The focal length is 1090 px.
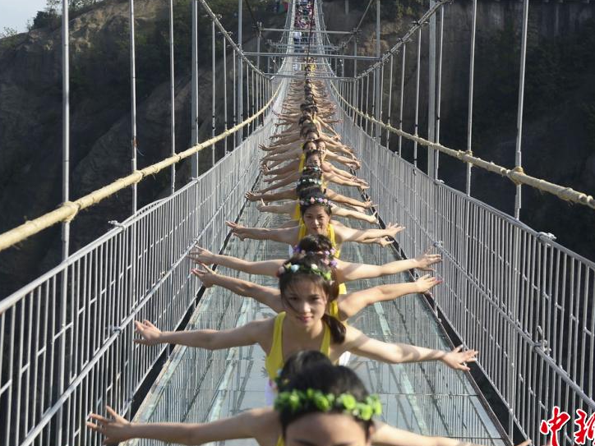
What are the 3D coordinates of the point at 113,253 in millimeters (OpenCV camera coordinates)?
(-916, 151, 5408)

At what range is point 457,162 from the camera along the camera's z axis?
164ft

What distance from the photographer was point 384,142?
51.7 m

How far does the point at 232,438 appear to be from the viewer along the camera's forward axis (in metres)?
3.62

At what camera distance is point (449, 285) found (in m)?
8.40

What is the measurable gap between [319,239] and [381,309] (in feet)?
9.44

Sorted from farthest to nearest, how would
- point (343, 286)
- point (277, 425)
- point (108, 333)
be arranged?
point (343, 286), point (108, 333), point (277, 425)

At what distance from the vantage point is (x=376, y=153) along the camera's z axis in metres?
17.4

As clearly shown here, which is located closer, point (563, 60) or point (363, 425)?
point (363, 425)

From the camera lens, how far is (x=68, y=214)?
4339 mm

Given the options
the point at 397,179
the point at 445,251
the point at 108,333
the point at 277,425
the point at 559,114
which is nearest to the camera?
the point at 277,425

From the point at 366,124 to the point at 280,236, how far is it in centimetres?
1572

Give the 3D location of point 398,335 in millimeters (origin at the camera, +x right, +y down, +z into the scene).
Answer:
(755, 837, 8098)

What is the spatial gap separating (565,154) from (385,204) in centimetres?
3549

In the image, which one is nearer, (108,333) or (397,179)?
(108,333)

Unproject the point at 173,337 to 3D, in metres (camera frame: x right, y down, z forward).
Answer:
(-0.54, 0.50, 4.75)

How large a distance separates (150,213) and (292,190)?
204 inches

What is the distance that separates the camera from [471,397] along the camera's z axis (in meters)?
6.43

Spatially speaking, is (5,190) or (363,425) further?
(5,190)

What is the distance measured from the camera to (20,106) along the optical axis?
196 ft

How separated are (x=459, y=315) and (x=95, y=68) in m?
54.3

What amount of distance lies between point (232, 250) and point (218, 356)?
489 cm

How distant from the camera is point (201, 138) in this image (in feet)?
178
